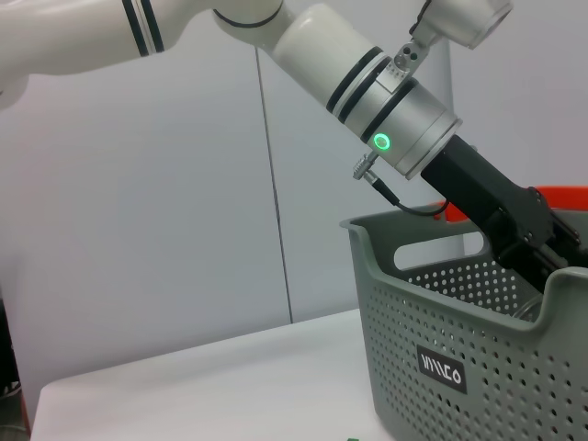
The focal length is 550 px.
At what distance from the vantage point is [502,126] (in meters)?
0.828

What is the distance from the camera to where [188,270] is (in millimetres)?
857

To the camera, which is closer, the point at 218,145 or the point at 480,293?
the point at 480,293

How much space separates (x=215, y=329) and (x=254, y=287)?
0.089 meters

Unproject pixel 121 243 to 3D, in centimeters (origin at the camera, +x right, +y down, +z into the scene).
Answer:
(-26.1, 3.2, 82.1)

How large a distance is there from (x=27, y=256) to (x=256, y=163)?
35.3 cm

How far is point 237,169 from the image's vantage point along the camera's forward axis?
0.857 m

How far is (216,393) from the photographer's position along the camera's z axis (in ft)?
2.179

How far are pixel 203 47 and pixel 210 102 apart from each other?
0.078 metres

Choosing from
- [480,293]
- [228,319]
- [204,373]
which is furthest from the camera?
[228,319]

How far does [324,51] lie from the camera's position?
452mm

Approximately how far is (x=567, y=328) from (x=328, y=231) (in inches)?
25.37

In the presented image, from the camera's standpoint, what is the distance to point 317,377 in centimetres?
67.2

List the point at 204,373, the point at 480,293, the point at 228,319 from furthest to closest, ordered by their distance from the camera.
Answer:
the point at 228,319 → the point at 204,373 → the point at 480,293

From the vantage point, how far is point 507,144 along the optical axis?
0.824 metres

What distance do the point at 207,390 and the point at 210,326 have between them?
20.6 cm

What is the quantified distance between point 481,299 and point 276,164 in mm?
392

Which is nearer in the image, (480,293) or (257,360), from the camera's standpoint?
(480,293)

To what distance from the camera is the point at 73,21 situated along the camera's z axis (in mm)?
456

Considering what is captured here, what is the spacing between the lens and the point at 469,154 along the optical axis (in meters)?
0.460

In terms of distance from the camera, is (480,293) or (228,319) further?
(228,319)

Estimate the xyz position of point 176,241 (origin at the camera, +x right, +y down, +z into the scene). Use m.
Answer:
(-0.186, 0.029, 0.846)

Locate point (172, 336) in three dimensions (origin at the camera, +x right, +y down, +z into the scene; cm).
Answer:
(-19.7, 17.7, 86.3)
